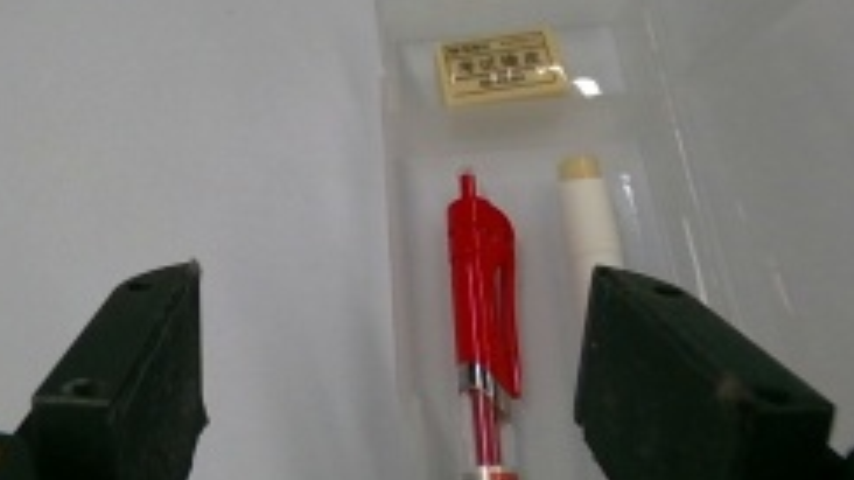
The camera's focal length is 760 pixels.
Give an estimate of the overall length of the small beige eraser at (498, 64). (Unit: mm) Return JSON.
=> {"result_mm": 34}
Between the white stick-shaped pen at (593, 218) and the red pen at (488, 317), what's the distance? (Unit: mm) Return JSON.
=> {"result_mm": 35}
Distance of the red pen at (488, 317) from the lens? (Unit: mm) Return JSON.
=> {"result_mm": 178}
